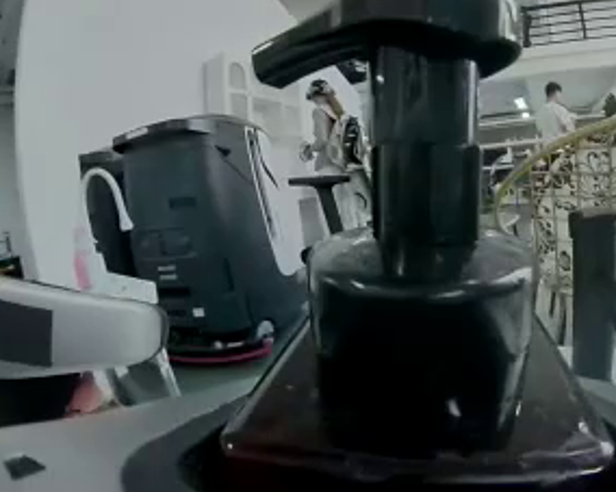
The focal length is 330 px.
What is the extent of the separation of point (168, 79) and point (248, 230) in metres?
1.728

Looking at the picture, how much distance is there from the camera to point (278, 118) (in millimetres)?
3075

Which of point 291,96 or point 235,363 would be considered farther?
point 291,96

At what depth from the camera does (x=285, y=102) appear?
10.366 ft

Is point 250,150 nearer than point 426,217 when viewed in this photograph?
No

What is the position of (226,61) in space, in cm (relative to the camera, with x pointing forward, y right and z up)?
(257.2, -74.4, 147.9)

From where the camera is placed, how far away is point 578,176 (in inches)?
11.58

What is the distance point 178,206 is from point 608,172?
1391mm

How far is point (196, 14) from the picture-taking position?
2540 millimetres

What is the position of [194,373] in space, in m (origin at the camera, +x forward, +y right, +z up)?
(1.381, -0.486, -0.522)

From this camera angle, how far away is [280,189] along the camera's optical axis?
1771 mm

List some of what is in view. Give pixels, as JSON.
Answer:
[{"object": "dark pump-top bottle", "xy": [408, 295]}]

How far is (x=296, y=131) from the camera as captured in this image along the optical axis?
3265mm

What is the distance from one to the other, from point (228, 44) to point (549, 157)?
3251 mm

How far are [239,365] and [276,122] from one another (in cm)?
234.2

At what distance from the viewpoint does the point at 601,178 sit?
27.2 cm

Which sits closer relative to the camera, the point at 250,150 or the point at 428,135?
the point at 428,135

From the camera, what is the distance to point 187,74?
254.4 cm
